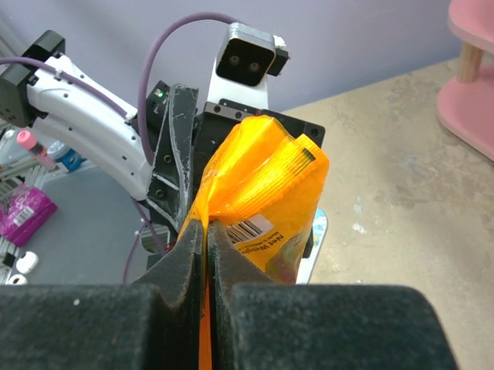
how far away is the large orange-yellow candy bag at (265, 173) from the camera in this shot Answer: 13.8 cm
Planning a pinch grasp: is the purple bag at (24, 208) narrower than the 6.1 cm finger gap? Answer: Nope
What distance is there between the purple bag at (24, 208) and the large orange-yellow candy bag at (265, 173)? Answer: 80.4 cm
